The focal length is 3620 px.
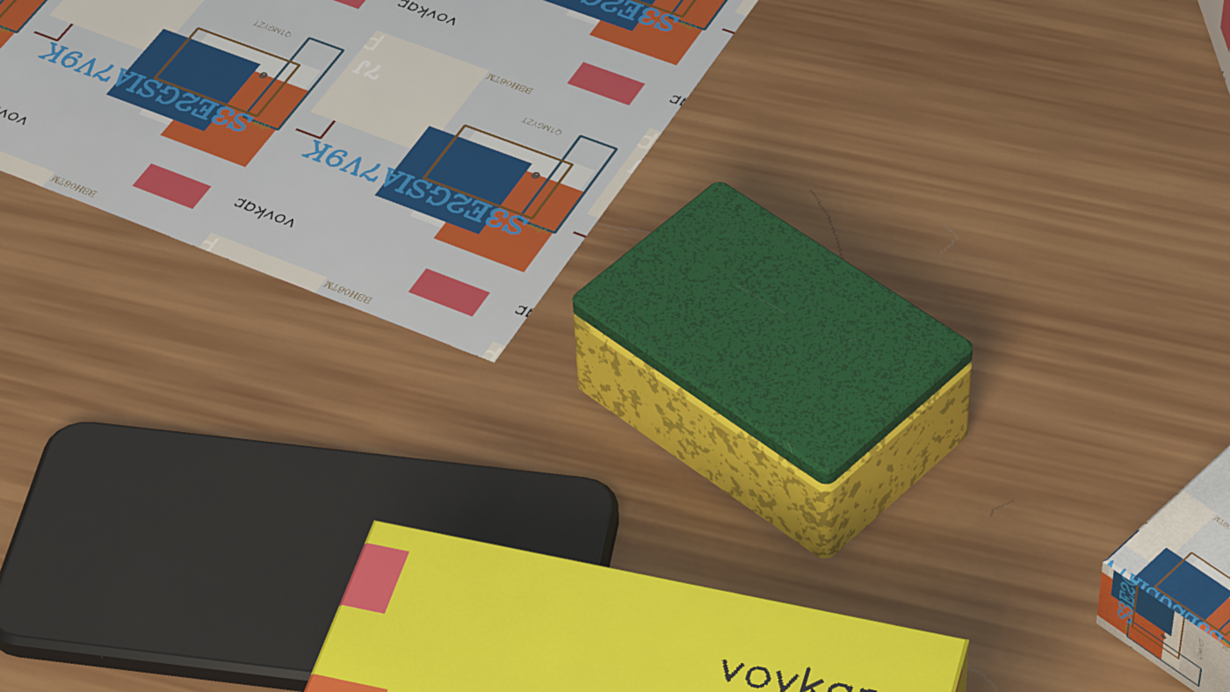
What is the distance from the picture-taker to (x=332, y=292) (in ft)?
3.163

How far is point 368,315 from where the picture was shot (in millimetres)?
958

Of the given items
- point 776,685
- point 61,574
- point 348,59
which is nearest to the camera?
point 776,685

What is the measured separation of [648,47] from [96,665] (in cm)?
25.3

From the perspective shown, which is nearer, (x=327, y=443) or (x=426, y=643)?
(x=426, y=643)

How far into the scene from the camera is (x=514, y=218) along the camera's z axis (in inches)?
38.57

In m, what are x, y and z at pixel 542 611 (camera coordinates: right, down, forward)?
(-0.016, 0.059, 0.800)

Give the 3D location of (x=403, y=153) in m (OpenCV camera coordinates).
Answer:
(-0.058, -0.053, 0.997)

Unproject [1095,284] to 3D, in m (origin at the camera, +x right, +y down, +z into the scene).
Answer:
(0.127, -0.016, 0.957)

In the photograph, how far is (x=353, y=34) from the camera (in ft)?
3.377

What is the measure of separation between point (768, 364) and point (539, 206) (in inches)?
4.48

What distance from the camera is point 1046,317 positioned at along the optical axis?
0.950 metres

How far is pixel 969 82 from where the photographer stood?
1008 mm

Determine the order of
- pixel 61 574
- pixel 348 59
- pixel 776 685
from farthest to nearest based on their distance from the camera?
pixel 348 59, pixel 61 574, pixel 776 685

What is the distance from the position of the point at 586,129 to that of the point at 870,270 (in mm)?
94

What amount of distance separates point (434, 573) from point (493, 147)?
217 mm

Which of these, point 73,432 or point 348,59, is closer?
point 73,432

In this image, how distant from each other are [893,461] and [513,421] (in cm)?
10.3

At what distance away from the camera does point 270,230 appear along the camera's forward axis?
3.215 feet

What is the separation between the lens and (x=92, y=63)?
1025 mm

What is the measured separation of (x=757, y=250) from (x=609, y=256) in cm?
6.2

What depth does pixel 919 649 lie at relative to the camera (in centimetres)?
78.9
